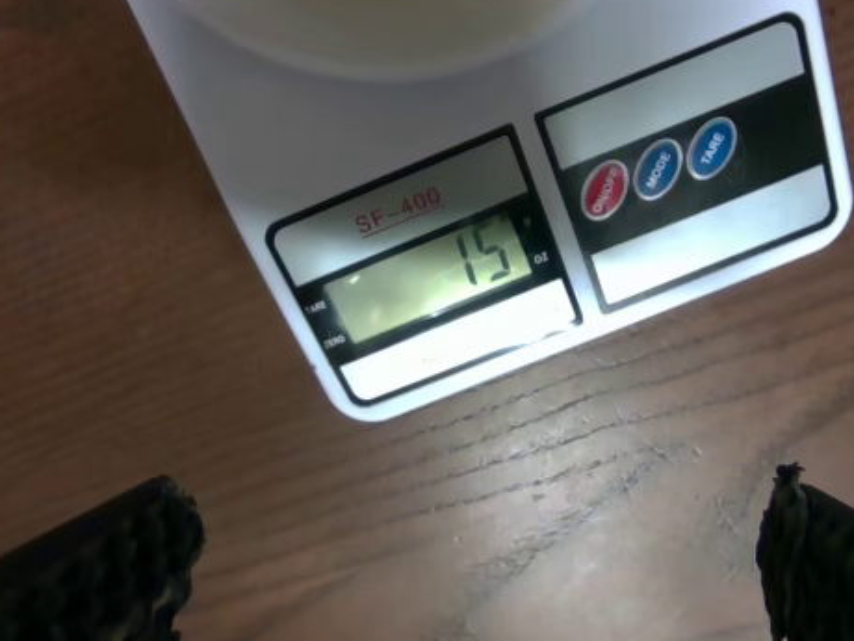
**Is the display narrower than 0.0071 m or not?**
nope

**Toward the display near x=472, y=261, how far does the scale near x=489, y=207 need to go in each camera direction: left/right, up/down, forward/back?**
0.004 m to the left, 0.013 m down and 0.004 m forward

